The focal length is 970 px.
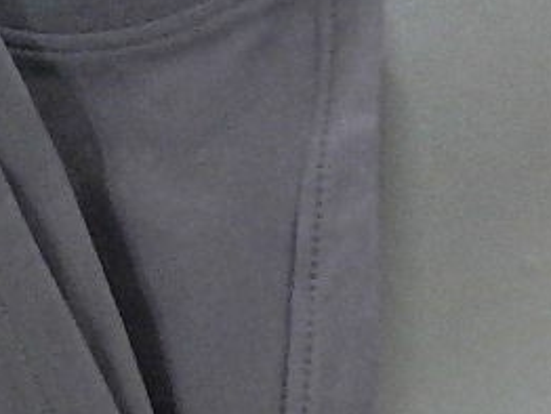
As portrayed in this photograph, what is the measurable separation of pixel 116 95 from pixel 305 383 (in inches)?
3.05

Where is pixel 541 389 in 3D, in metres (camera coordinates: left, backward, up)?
(-0.059, -0.221, -0.041)

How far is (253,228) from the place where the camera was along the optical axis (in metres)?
0.212

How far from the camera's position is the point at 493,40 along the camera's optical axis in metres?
0.225

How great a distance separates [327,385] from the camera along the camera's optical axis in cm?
19.9

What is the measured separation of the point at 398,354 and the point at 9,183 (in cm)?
9.5

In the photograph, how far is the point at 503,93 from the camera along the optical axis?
0.225m

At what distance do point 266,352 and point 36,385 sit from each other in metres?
0.051

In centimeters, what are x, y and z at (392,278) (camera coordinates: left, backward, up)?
(-2.6, -22.2, -1.6)

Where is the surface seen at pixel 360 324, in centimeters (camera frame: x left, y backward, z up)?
(-1.8, -20.3, -2.5)

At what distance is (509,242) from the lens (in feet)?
0.730

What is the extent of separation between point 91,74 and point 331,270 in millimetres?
70

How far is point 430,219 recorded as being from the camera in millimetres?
223

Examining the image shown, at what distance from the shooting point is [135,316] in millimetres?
213

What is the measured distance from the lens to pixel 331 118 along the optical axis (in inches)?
8.41

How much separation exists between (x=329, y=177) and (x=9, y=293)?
0.075 metres

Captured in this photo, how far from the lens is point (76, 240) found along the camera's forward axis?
0.213 m

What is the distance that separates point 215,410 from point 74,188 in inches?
2.36
